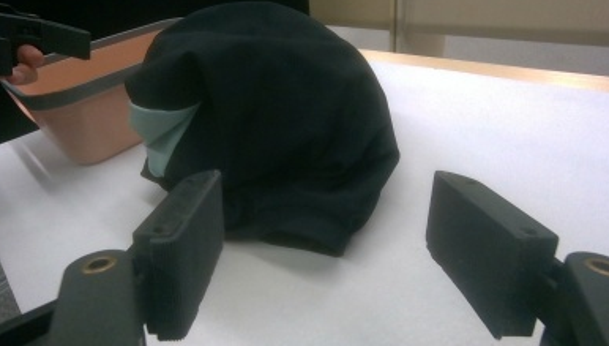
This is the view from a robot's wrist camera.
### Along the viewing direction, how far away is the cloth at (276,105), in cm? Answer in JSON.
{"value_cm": 23.0}

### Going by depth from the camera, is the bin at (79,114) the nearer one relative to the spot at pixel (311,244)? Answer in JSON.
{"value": false}

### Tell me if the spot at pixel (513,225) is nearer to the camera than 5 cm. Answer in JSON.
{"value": false}

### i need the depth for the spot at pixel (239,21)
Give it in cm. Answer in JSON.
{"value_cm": 24.8}

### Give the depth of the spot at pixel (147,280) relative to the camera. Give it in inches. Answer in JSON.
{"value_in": 2.6}

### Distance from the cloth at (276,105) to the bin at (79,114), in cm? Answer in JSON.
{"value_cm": 24.2}

